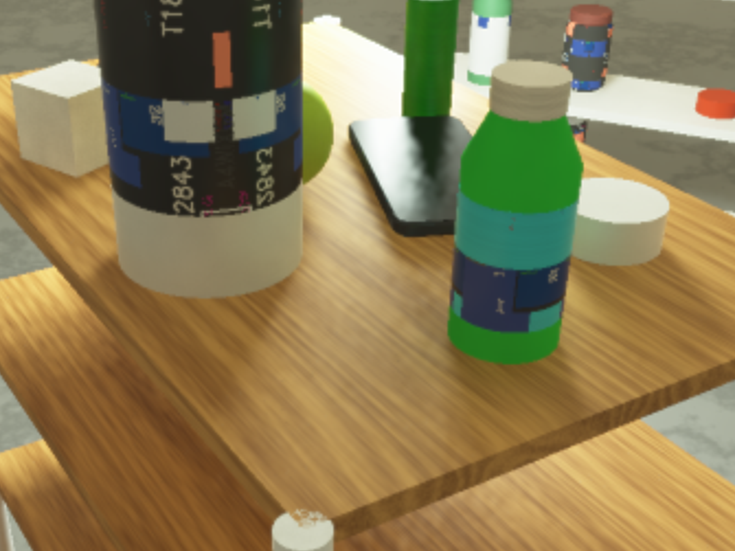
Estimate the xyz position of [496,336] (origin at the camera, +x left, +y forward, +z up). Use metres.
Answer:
(-0.052, 0.461, -0.025)

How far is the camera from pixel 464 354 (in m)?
0.47

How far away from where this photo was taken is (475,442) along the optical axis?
16.48 inches

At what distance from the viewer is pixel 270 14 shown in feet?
1.51

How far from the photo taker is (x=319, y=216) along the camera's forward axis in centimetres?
58.4

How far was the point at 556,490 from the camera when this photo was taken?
63.0 centimetres

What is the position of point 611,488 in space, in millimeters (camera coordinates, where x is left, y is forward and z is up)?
(-136, 633, -119)

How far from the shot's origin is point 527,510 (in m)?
0.61

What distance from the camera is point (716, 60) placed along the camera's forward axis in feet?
7.61

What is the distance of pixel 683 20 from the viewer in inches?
100.71
